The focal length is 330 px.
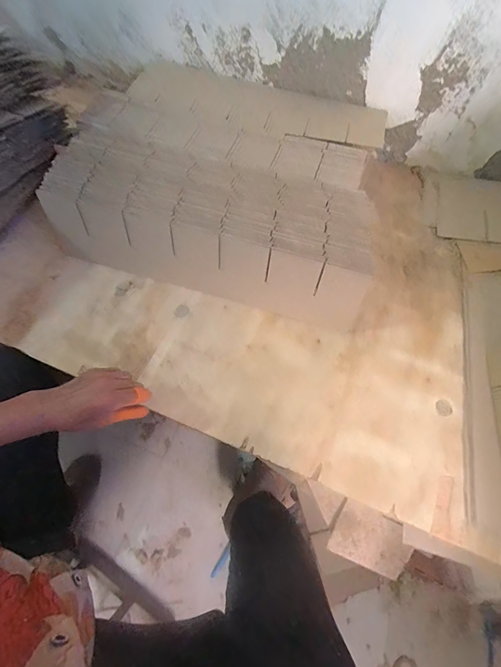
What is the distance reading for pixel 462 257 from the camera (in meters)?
0.650

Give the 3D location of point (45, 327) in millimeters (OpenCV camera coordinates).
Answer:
(-359, -10, 579)

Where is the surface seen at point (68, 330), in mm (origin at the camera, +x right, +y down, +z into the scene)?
(-320, -5, 581)

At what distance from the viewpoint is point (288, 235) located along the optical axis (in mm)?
515

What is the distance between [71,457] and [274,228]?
0.708 metres

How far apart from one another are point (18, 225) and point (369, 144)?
2.348ft

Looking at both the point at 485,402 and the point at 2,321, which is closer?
the point at 485,402

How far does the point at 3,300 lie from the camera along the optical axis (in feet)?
1.950

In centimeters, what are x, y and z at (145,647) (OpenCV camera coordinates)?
(-10.9, 32.8, 34.4)

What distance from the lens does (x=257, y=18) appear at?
654 mm

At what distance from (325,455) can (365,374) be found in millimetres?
149

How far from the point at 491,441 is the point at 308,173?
509 millimetres

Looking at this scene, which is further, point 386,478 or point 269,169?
point 269,169

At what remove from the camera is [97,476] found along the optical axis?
772mm

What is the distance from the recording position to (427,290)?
628 millimetres

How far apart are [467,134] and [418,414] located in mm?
596

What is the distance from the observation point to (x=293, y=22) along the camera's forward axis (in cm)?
63.9

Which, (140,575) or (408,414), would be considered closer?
(408,414)

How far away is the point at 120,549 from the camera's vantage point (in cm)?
71.9

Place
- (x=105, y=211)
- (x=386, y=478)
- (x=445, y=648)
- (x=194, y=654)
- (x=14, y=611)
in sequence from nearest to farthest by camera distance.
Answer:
(x=14, y=611), (x=194, y=654), (x=386, y=478), (x=105, y=211), (x=445, y=648)

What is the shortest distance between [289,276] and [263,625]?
46.8 centimetres

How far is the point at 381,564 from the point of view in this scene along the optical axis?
53.2 cm

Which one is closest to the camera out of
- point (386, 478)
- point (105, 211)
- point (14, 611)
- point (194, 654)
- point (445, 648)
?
point (14, 611)
